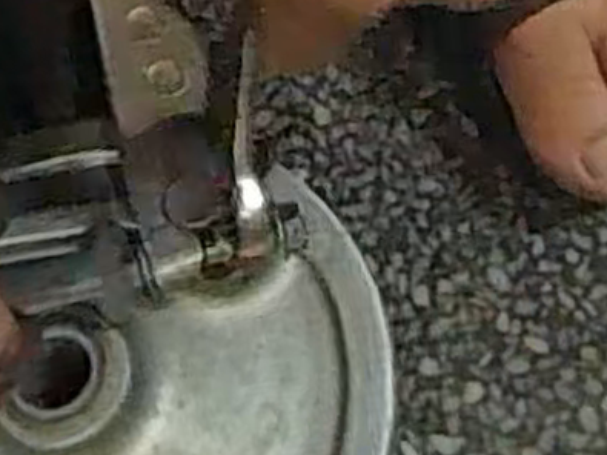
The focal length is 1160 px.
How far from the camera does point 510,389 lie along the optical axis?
0.293 meters

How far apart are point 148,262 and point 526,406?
109 millimetres

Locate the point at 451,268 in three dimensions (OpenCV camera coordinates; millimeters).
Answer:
(39, 11, 307)

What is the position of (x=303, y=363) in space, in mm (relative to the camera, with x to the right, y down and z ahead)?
(0, 29, 254)

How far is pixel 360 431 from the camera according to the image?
0.808ft

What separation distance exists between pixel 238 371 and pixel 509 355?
0.080 metres

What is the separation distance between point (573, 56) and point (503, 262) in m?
0.058

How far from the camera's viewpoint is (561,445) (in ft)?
0.943

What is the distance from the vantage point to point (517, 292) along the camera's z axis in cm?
30.3

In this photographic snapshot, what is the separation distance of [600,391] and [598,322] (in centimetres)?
1.8

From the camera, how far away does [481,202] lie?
31.2 cm

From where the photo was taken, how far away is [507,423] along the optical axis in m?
0.291

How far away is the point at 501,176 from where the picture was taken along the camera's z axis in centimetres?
31.4

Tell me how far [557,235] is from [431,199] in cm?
3.5

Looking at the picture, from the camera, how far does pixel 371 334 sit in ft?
0.829

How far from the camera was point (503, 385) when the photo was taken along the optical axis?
0.294 m

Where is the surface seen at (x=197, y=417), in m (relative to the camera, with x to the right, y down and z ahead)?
(-0.022, 0.040, 0.249)
